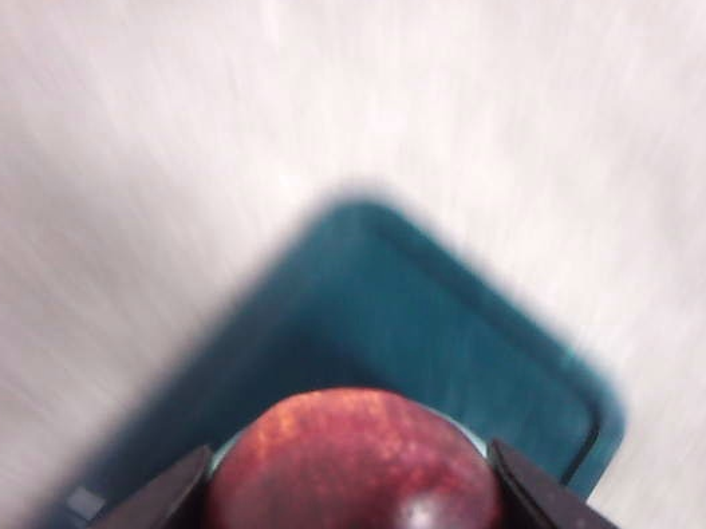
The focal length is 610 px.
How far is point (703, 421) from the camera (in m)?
0.28
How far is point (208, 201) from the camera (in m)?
0.28
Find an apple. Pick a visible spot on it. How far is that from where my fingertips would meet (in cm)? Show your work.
Where the fingertips would meet: at (358, 461), depth ≈ 12.3 cm
Apple: at (353, 516), depth ≈ 8.6 cm
Ahead = object depth - fingertip depth = 8.6 - 12.3 = -3.7 cm
Right of the fingertips ≈ -0.1 cm
Down from the fingertips ≈ -0.1 cm
Total distance = sqrt(ahead^2 + right^2 + down^2) = sqrt((-3.7)^2 + (-0.1)^2 + (-0.1)^2) = 3.7 cm
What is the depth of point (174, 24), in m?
0.30
